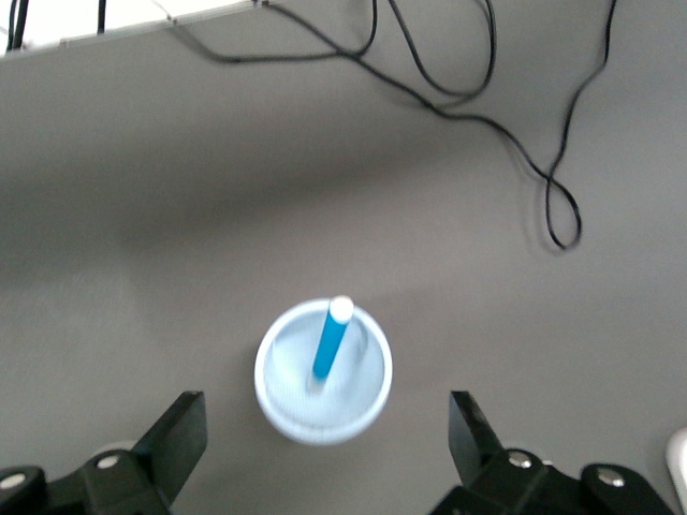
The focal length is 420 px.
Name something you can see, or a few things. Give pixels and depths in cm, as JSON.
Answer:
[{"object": "blue cup", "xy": [274, 402], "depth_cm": 27.7}]

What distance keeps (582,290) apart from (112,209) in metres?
0.45

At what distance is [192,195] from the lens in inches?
14.27

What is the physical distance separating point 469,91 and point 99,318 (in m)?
0.40

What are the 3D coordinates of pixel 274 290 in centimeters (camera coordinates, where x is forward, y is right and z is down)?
(36.6, -6.3, 2.7)

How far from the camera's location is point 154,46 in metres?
0.37

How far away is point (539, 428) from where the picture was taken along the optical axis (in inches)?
15.45

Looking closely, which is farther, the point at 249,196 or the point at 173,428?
the point at 249,196

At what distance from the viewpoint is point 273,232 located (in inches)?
14.59

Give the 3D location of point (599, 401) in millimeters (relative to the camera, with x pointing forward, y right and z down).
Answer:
(405, 249, 141)

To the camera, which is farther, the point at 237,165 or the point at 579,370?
the point at 579,370

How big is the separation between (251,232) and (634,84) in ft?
1.44

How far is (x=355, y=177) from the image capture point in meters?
0.39

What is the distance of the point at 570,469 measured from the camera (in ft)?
1.29

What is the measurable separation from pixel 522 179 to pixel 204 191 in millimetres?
306

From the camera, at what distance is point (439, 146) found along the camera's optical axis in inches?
15.90

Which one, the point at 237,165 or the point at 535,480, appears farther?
the point at 237,165

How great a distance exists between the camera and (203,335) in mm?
353
